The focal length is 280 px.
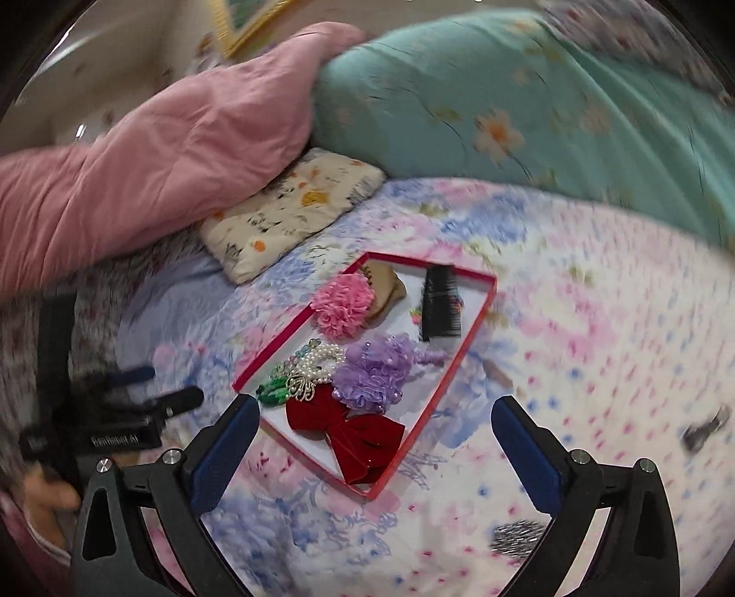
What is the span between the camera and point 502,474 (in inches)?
7.82

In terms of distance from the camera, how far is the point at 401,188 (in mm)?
613

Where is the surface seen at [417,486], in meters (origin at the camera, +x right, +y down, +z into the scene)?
(0.038, 0.147, 0.210)

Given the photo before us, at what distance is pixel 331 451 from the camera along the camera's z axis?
253mm

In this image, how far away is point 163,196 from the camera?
39.3 centimetres

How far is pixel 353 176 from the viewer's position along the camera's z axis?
0.63 m

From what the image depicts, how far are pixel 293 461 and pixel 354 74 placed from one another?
75.5cm

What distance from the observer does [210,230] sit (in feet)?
1.74

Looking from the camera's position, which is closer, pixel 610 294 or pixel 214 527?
pixel 214 527

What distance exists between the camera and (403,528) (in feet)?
0.60

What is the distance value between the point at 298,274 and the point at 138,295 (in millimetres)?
433

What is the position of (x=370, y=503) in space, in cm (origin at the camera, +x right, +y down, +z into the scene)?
(-0.2, 16.2, 20.6)

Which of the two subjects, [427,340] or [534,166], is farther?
[534,166]

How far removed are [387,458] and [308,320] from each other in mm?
223

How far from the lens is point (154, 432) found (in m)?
0.12

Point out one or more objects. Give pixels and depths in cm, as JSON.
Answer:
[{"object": "pink ruffled flower", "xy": [342, 310], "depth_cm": 34.2}, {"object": "silver brooch", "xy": [301, 386], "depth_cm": 29.4}, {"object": "red velvet bow", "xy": [363, 434], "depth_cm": 24.3}, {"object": "shallow red box", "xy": [478, 317], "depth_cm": 29.6}, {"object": "black comb", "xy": [441, 306], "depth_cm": 33.4}, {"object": "purple flower", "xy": [377, 374], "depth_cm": 27.0}]

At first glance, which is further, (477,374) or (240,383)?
(240,383)

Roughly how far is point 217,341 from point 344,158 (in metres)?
0.55
